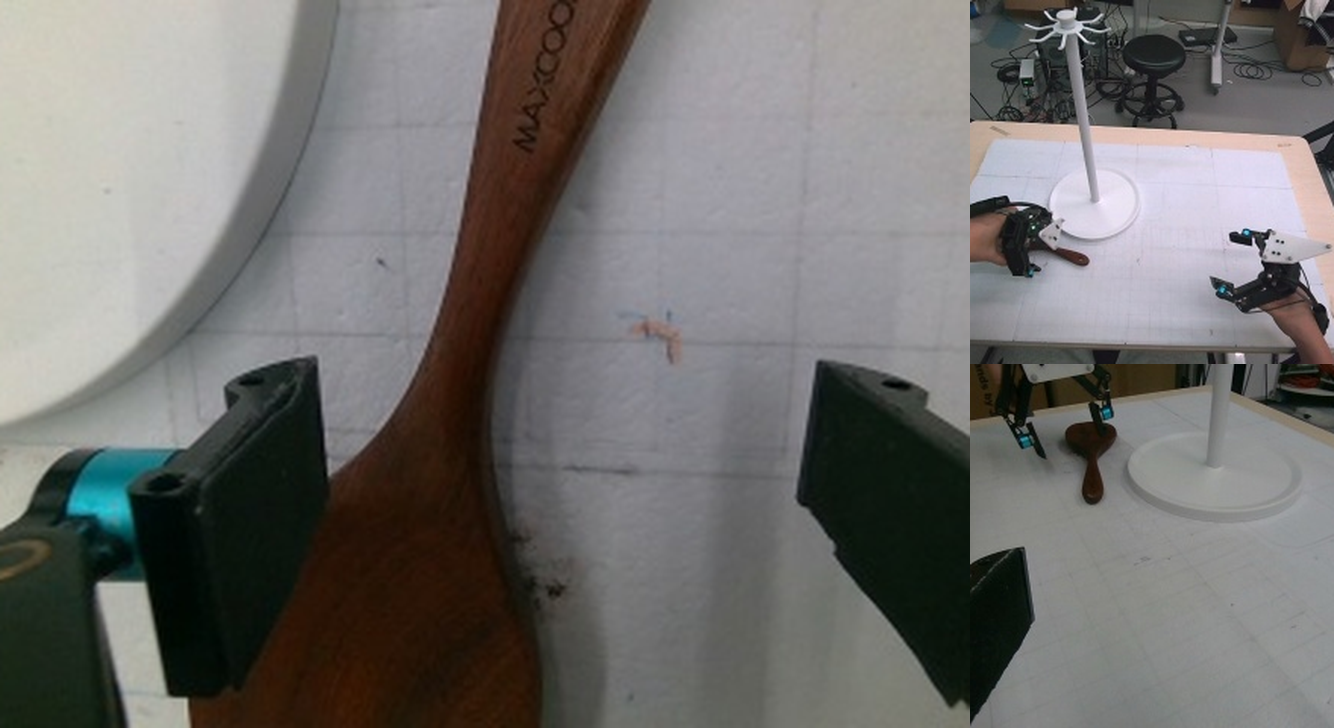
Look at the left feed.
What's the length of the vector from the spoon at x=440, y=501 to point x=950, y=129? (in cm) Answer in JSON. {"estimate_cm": 10.6}
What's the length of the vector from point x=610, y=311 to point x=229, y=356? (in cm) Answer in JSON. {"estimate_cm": 7.8}
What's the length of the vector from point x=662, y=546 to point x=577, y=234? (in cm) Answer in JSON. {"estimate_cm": 6.3}
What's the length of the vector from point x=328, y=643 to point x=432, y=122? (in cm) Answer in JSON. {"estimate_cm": 10.1}
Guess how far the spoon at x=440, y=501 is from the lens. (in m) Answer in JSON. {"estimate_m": 0.122}
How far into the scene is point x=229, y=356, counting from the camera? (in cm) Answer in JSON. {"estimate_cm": 13.7}
